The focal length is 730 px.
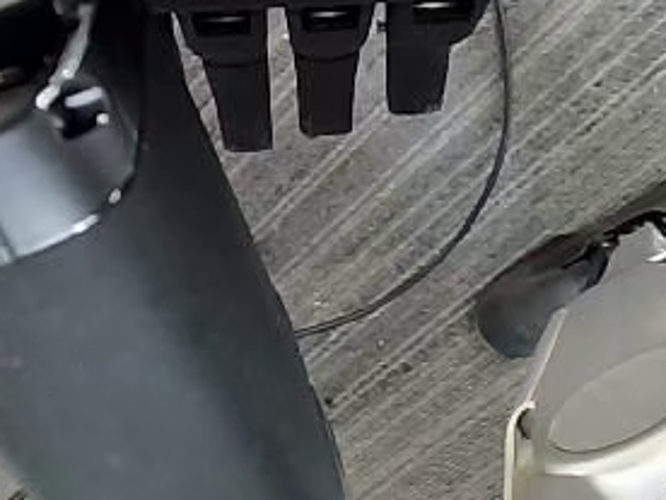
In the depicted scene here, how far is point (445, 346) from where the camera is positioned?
0.647 meters

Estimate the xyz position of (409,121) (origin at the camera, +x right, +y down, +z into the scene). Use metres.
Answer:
(0.061, -0.108, 0.614)

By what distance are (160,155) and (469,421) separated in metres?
0.617

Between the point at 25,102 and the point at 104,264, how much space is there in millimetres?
18

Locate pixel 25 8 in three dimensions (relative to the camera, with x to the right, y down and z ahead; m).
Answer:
(-0.026, -0.020, 0.056)

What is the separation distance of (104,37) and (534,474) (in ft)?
0.840

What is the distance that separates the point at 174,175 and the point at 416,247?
1.864ft

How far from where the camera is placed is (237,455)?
88 mm

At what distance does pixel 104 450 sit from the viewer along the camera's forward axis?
78 millimetres

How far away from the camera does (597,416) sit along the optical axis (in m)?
0.289

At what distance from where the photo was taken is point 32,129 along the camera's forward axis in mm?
59

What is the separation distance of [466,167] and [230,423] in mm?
546

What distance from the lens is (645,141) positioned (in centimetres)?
58.2

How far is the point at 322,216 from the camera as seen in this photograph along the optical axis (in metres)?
0.651

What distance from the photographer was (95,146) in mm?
63

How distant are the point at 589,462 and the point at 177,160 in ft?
0.752

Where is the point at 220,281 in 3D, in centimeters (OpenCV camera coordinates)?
(-1.3, 0.3, 8.1)

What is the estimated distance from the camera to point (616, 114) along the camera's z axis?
0.582m
